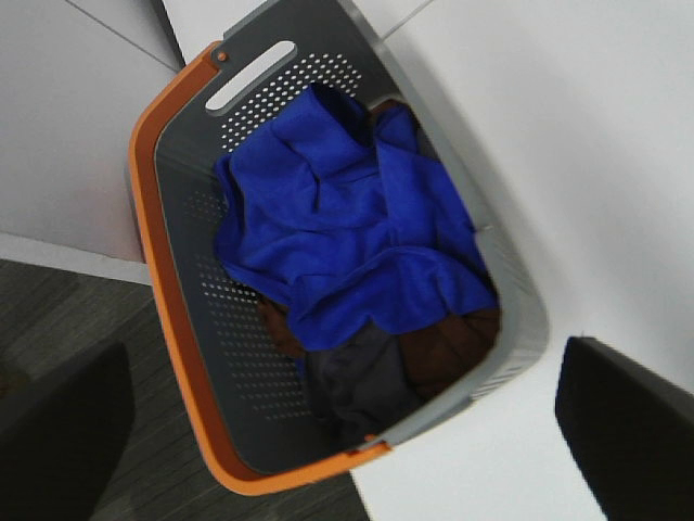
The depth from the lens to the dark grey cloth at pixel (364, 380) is 48.0 cm.
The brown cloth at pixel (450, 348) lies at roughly 46.2 cm from the camera.
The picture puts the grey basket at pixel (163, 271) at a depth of 46.6 cm.
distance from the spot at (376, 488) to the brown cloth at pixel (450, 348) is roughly 17.0 cm
